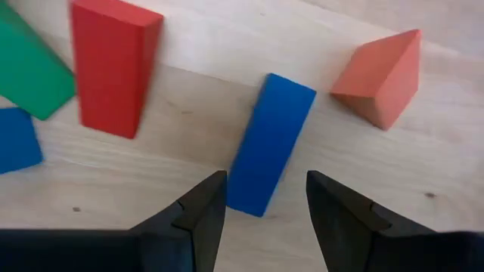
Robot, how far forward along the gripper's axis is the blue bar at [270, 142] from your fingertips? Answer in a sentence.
The approach depth from the fingertips to the blue bar at [270, 142] is about 17 millimetres.
